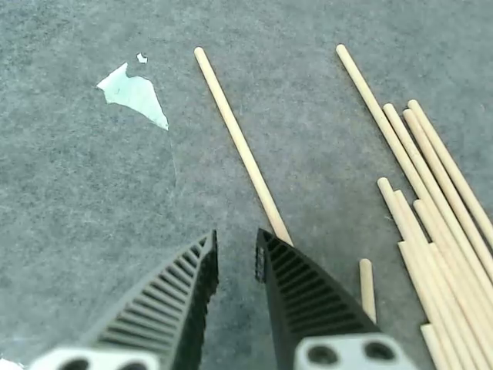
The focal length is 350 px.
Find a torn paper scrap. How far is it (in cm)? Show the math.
Position in the image: (134, 92)
Edge pixels: (108, 76), (167, 122)
Span in pixels = √((167 - 108)² + (122 - 76)²) = 75 px
True span ≈ 4.2 cm
Distance = focal length · true span / span in pixels = 350 · 4.2 / 75 = 19.6 cm
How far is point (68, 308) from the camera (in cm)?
14.8
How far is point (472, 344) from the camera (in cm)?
16.5
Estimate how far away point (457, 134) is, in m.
0.213
